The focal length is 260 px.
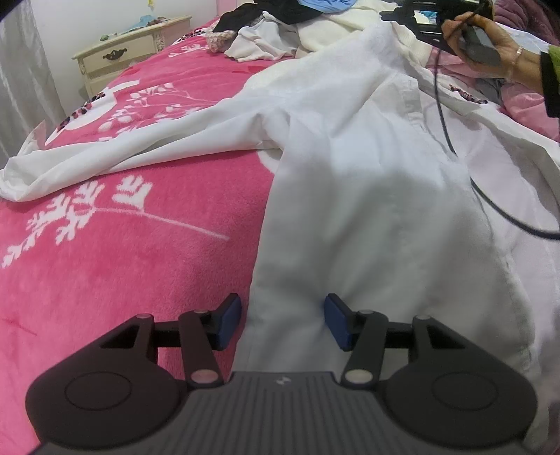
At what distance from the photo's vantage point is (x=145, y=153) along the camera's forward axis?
213 millimetres

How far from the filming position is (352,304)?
147 mm

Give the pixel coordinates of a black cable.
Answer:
[442, 119]

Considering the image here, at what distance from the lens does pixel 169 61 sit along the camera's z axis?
0.449m

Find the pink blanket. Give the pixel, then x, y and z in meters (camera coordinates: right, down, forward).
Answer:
(122,252), at (-0.118, 0.012, 0.166)

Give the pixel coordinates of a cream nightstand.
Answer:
[126, 56]

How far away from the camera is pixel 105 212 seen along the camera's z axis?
0.606 ft

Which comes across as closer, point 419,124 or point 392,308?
point 392,308

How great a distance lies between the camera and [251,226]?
0.604 ft

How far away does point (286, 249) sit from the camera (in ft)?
0.532

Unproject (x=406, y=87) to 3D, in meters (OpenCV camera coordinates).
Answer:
(0.192, -0.231, 0.323)

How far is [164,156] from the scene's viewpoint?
0.214 metres

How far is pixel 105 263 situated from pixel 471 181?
335 millimetres

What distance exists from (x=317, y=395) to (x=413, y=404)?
0.076ft

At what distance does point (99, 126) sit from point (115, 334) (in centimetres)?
32.4

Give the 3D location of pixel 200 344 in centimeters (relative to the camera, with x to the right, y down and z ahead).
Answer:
(-2.6, 3.5, 7.5)

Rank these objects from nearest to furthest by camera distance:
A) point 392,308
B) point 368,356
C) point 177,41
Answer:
point 368,356
point 392,308
point 177,41

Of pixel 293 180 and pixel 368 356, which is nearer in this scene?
pixel 368 356

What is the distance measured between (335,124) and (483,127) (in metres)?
0.235

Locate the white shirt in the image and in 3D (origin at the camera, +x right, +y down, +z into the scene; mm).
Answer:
(350, 195), at (51, -31, 192)

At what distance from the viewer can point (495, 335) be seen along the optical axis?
122 millimetres
